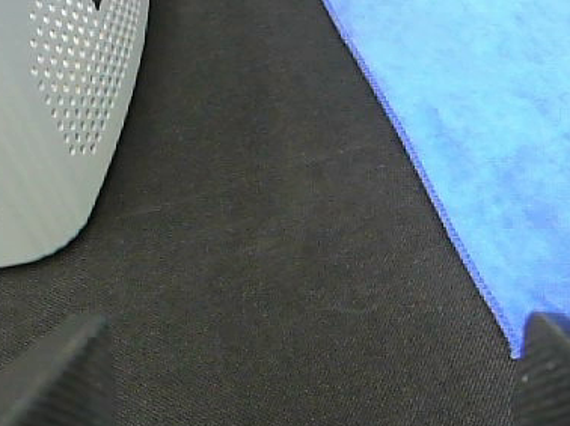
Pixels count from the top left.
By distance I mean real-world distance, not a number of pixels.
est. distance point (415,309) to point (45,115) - 22.5 cm
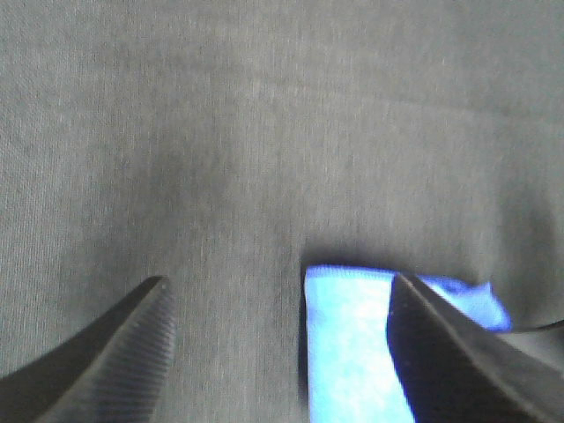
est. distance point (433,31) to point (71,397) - 37.2 cm
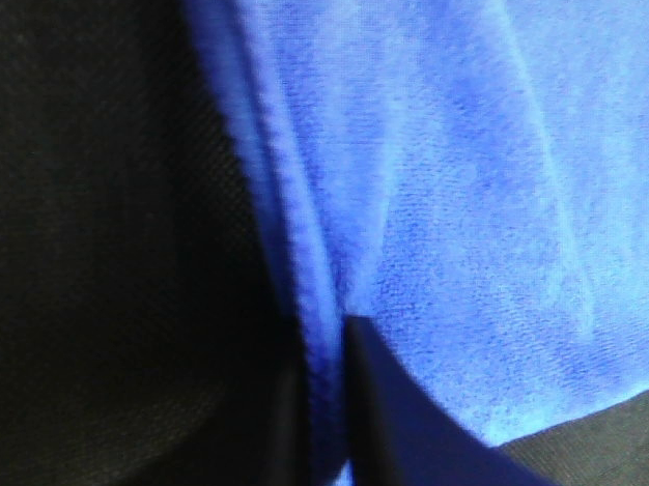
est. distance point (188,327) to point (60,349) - 2.2 cm
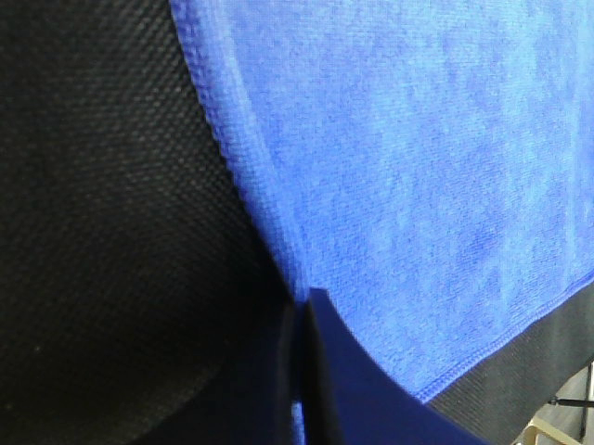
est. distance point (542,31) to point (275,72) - 14.1 cm
